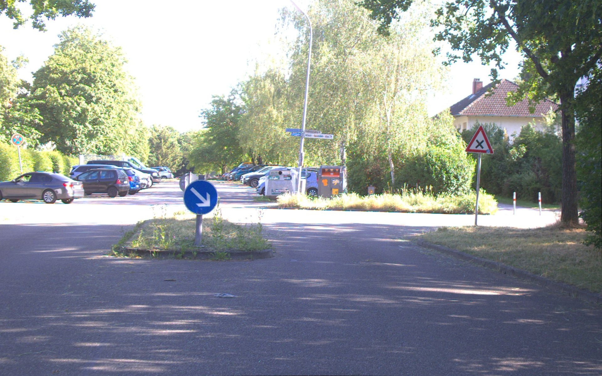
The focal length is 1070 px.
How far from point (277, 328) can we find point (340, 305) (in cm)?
199

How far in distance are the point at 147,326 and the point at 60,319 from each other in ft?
3.39

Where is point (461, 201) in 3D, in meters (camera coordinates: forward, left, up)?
(45.86, -6.94, -0.76)

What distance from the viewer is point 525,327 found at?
11.1 metres

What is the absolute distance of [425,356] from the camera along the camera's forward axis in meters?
9.10

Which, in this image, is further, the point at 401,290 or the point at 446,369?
the point at 401,290

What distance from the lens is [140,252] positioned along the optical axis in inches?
706

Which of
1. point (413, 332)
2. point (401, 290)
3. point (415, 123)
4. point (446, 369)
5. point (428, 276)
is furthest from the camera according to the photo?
point (415, 123)

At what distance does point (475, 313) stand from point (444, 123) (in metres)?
43.2

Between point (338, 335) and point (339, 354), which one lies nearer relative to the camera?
point (339, 354)

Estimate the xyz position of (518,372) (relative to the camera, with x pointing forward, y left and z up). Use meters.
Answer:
(8.56, -1.75, -1.49)

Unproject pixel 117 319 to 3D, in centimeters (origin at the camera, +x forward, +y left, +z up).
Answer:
(1080, 183, -135)

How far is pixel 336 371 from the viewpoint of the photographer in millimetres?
8331

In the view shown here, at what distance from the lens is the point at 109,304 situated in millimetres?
11896

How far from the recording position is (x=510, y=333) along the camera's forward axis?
10712mm

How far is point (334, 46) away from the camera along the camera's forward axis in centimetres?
5578

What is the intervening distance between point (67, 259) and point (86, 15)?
371 inches

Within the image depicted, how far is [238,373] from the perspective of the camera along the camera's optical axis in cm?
812

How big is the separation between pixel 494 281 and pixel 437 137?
126 ft

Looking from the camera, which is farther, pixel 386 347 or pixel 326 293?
pixel 326 293

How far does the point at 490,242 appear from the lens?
22.8m

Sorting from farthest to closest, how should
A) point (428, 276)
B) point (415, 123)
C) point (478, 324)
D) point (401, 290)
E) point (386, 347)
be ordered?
1. point (415, 123)
2. point (428, 276)
3. point (401, 290)
4. point (478, 324)
5. point (386, 347)

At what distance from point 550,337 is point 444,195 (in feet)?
137
